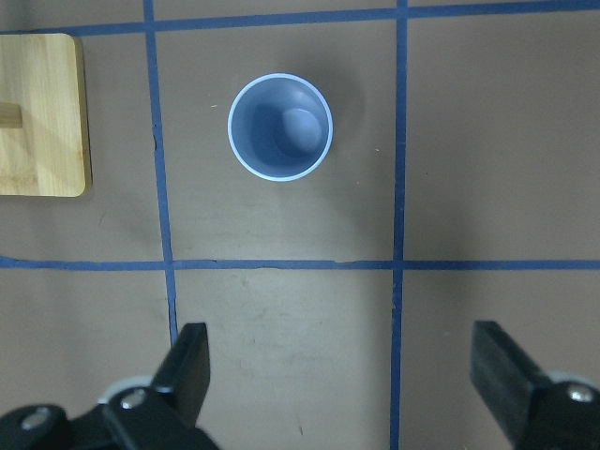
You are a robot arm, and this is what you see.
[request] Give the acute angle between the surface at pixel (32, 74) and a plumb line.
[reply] 89°.
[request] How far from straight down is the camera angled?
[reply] 12°.
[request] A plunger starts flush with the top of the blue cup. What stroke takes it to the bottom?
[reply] 0.097 m.
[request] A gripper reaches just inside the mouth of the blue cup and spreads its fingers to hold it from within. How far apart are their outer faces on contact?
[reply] 0.074 m.
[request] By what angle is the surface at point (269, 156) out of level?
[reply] 81°.
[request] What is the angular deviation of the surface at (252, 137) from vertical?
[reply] 6°.
